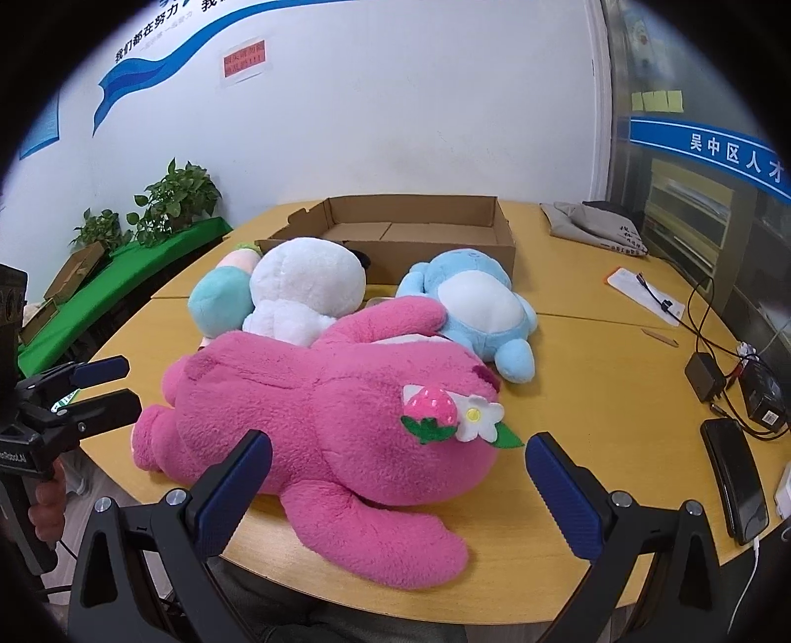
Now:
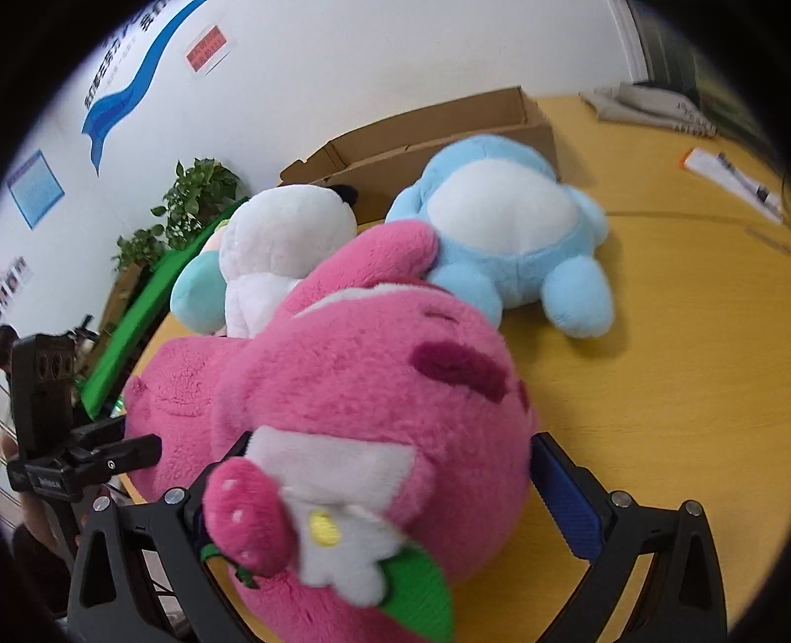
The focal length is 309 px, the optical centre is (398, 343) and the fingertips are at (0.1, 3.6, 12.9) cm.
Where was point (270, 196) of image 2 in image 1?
[314, 245]
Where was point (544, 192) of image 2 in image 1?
[507, 299]
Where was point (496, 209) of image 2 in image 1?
[481, 305]
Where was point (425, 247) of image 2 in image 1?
[441, 317]
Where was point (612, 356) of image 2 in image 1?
[531, 396]
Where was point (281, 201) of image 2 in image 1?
[324, 253]
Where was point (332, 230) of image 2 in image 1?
[355, 286]
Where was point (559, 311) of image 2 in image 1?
[504, 366]
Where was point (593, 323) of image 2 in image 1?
[522, 375]
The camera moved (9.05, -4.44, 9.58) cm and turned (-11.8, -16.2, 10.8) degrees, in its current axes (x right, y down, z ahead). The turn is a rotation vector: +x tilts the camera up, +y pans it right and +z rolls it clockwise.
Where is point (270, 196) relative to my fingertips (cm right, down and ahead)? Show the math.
Match in image 1: (314, 245)
Lens distortion: too large to triangulate
Depth ~ 23.8 cm
Right of the camera ~ -11.5 cm
Down from the camera ~ -13.3 cm
Offset = (right, down, depth) - fingertips = (-11.5, -13.3, 23.8) - (0.1, 3.6, 12.9) = (-11.6, -16.9, 10.9) cm
Between the fingers? no
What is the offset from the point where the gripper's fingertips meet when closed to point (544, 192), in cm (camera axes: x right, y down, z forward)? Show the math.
Match in image 1: (507, 299)
Lens distortion: too large to triangulate
Depth ~ 15.0 cm
Right of the camera ~ 8.6 cm
Down from the camera ~ -8.8 cm
Offset = (right, down, depth) - fingertips = (8.6, -8.8, 15.0) - (0.1, 3.6, 12.9) = (8.5, -12.4, 2.1) cm
Between the fingers? no
